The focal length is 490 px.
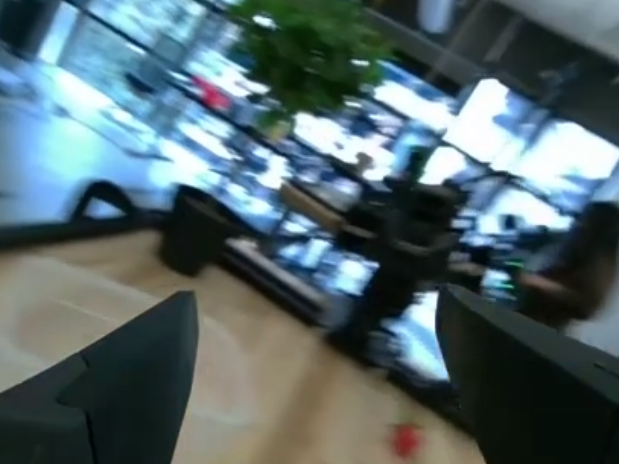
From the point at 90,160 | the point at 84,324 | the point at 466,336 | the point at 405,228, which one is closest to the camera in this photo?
the point at 466,336

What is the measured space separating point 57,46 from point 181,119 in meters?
1.432

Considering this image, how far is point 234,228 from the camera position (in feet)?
2.316

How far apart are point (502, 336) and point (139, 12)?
5.051 m

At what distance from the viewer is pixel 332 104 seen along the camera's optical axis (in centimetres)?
64.1

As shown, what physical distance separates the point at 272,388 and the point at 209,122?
418.7cm

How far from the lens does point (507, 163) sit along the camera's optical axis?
14.502ft

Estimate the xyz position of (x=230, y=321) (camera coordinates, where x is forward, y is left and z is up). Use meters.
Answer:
(0.649, 0.106, -0.119)

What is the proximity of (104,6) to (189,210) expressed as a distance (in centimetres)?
463.5

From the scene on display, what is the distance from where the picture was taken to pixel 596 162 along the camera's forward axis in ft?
14.158

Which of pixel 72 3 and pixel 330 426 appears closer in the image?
pixel 330 426

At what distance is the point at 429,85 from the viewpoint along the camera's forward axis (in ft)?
14.583

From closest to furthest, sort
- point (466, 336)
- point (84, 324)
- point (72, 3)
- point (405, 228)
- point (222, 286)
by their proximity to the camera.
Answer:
1. point (466, 336)
2. point (84, 324)
3. point (405, 228)
4. point (222, 286)
5. point (72, 3)

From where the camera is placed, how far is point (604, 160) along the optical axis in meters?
4.308

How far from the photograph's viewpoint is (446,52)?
4480 mm

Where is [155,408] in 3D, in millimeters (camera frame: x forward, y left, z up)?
(78, 25, -29)

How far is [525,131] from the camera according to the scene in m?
4.375

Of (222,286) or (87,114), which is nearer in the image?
(222,286)

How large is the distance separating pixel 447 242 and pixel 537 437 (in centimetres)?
52.6

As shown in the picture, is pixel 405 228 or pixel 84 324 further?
pixel 405 228

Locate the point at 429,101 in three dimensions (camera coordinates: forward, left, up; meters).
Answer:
(4.435, -1.053, 1.160)

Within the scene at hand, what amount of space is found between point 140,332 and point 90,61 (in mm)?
5167

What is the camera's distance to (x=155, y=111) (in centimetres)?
449.9
